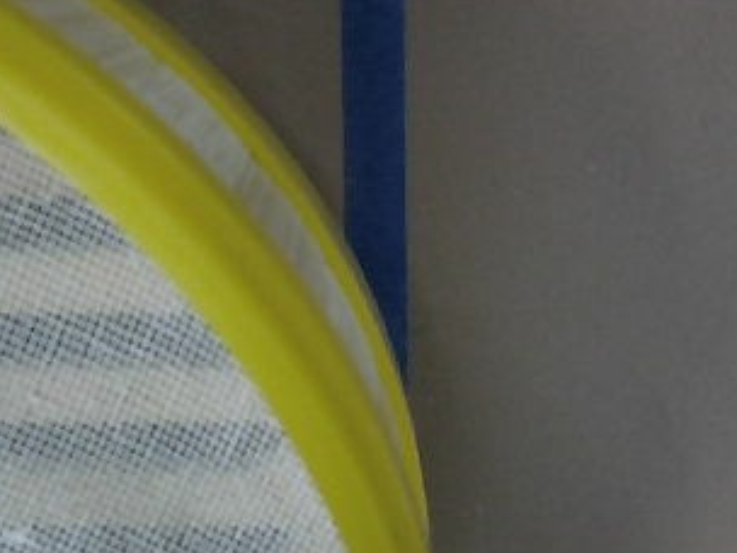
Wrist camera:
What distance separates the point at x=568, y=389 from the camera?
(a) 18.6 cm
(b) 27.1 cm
a
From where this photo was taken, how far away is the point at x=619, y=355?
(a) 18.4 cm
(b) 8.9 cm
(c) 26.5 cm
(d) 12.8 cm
a
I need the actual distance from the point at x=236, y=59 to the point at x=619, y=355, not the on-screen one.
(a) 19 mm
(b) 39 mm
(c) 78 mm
c
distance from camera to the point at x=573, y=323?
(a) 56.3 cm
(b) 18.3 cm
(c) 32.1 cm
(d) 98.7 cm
b
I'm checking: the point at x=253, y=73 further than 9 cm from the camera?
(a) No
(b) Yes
b
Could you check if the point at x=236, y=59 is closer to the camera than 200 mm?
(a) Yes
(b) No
a
